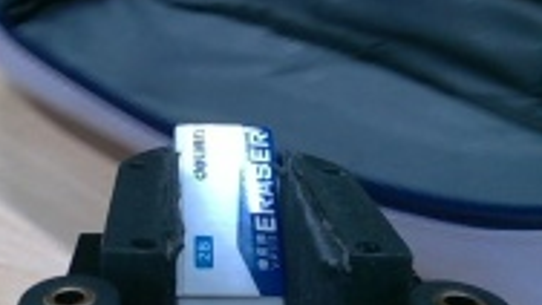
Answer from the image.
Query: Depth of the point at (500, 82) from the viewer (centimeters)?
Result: 23.7
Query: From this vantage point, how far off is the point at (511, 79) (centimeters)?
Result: 23.5
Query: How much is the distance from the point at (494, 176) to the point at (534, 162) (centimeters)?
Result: 1.5
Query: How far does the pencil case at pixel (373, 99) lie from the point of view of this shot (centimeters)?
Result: 23.7
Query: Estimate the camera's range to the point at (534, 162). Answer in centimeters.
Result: 22.0
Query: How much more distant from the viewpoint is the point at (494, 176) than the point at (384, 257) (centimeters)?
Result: 14.1
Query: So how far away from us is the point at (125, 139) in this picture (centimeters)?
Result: 17.8
